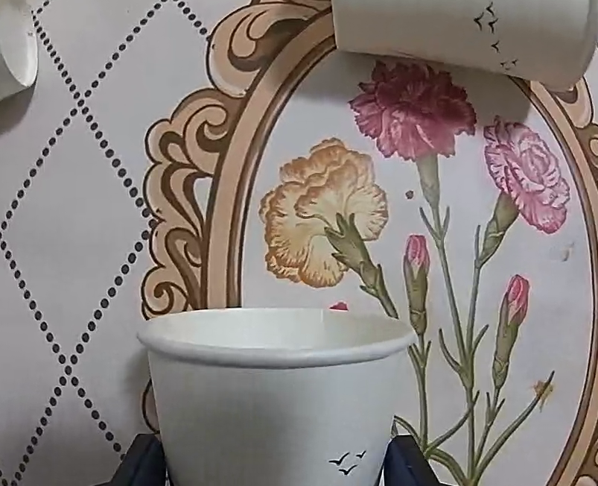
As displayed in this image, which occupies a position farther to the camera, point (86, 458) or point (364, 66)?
point (364, 66)

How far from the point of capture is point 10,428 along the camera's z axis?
0.15 metres

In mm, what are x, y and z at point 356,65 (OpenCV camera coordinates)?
(23, -72, 174)

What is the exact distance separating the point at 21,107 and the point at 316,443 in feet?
0.58

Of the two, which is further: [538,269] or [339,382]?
[538,269]

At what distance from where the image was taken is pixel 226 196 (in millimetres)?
163

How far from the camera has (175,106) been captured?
0.552ft

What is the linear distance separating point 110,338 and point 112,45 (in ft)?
0.40

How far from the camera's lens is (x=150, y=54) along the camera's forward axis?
17.2cm

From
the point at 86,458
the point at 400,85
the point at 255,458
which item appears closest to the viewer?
the point at 255,458

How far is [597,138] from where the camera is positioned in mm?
176

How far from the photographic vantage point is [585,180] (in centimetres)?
17.1

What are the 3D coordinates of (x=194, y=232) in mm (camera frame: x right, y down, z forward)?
(-37, -4, 161)

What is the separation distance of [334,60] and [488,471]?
0.561ft

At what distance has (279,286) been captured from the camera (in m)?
0.16

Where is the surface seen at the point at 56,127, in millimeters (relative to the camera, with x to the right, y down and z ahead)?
(-97, -51, 166)

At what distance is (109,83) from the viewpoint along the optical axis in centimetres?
16.9

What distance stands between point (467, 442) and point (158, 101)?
0.17 m

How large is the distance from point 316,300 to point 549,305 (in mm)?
94

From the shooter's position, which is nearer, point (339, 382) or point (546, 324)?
point (339, 382)

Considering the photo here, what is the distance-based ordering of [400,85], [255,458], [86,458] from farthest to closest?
[400,85], [86,458], [255,458]

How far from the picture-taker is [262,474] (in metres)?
0.08

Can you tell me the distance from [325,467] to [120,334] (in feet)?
0.32
